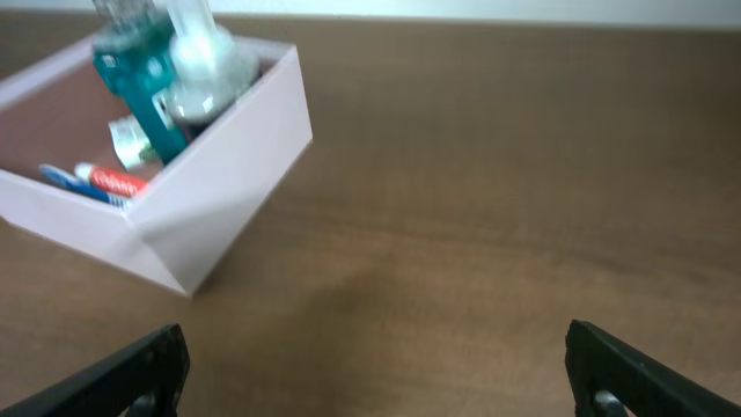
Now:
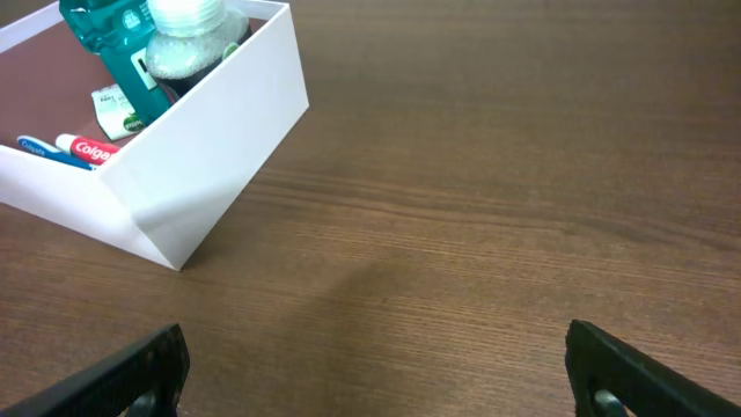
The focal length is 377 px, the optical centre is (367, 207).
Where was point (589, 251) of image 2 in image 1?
[574, 281]
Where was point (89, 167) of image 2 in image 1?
[107, 197]
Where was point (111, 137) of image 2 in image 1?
[126, 166]
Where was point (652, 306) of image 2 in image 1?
[632, 334]
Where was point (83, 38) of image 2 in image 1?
[109, 81]
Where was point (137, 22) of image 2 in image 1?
[159, 67]
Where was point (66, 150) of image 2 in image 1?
[85, 179]
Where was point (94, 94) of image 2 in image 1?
[111, 124]
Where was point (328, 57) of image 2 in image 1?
[331, 92]
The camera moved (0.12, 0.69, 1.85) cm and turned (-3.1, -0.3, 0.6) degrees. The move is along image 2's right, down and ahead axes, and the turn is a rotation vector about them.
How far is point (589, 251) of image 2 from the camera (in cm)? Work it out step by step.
Match in image 1: (574, 281)
Lens distortion: small
Corrected for the turn = (574, 281) rotated by (3.1, 0.3, -0.6) degrees = (575, 258)
Disparity in x = 575 − 589 = -14 px
Pixels from centre = 575 − 367 = 208 px
Depth = (focal length × move right − pixels from centre × move ahead) / disparity = (377 × 0.12 − 208 × 1.85) / (-14) = (45.24 − 384.8) / (-14) = -339.56 / (-14) = 24.3 cm
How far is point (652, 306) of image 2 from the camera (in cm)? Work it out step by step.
Match in image 1: (632, 334)
Lens distortion: small
Corrected for the turn = (632, 334) rotated by (3.1, 0.3, -0.6) degrees = (632, 309)
Disparity in x = 632 − 652 = -20 px
Pixels from centre = 632 − 367 = 265 px
Depth = (focal length × move right − pixels from centre × move ahead) / disparity = (377 × 0.12 − 265 × 1.85) / (-20) = (45.24 − 490.25) / (-20) = -445.01 / (-20) = 22.3 cm
